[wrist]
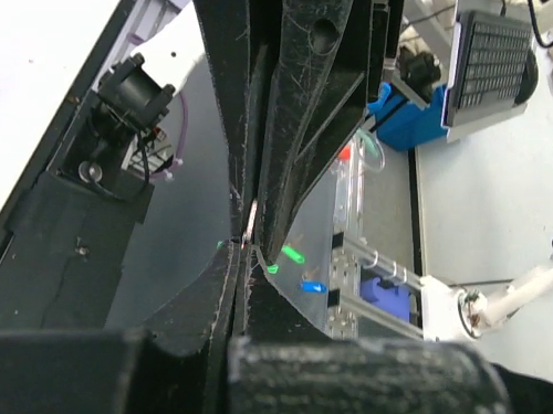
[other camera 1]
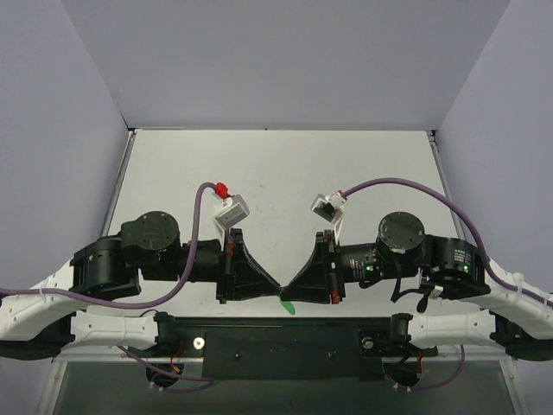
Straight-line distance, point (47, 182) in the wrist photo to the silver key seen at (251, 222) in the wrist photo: 45.8 cm.
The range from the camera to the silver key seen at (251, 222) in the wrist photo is 14.7 cm.
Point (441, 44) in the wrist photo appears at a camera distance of 73.5 cm.
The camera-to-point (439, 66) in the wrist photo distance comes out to 134.2 cm.
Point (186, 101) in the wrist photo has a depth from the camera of 70.9 cm.
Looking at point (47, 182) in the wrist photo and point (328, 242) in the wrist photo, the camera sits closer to point (47, 182) in the wrist photo.
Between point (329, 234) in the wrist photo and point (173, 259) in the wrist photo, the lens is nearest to point (173, 259) in the wrist photo.
